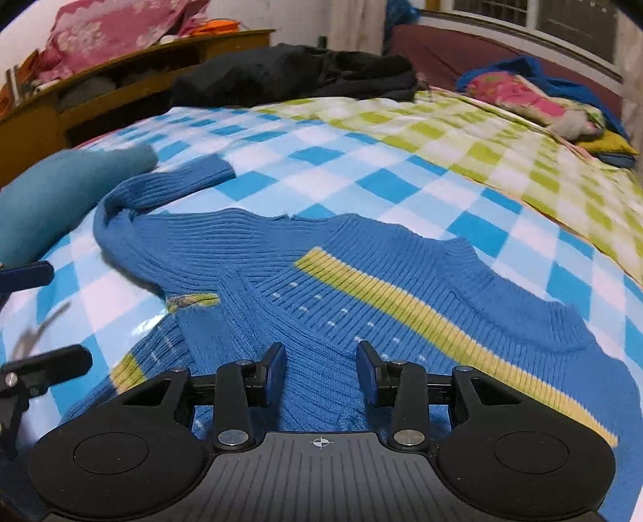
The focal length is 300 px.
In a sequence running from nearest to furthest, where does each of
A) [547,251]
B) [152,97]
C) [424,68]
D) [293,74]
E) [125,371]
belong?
1. [125,371]
2. [547,251]
3. [293,74]
4. [152,97]
5. [424,68]

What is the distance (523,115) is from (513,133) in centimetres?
70.7

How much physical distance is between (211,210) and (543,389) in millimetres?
312

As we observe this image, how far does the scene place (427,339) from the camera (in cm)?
17.5

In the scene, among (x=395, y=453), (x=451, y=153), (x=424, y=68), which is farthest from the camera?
(x=424, y=68)

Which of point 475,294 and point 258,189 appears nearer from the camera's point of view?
point 475,294

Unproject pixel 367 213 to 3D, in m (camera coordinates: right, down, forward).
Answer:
(0.042, -0.061, 0.278)

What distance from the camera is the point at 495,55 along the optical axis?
1.163 m

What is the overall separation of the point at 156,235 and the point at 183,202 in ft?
0.259

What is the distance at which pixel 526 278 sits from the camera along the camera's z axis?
223 millimetres

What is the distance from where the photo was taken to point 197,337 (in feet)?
0.520

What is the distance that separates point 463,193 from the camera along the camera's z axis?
320 mm

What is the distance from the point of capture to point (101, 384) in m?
0.137

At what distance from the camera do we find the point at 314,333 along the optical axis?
173mm

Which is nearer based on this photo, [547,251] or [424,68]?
[547,251]

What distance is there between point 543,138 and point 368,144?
2.107ft

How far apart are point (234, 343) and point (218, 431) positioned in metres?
0.108

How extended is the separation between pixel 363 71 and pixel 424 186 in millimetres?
529

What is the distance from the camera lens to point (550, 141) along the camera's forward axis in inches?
23.83

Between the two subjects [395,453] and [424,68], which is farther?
[424,68]

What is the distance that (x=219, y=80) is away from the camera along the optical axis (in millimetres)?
575

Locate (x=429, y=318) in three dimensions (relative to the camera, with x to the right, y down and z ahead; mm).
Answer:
(70, 27, 186)

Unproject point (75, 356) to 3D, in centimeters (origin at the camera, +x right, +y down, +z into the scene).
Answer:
(-11.9, 3.8, 10.5)
